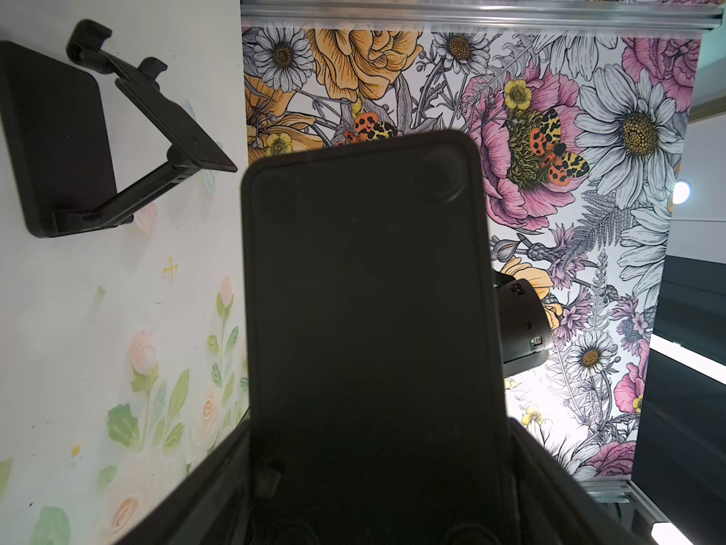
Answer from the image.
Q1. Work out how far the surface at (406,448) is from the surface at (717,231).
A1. 2349 millimetres

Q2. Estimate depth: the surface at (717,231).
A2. 1484 millimetres

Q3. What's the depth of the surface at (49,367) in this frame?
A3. 240 millimetres

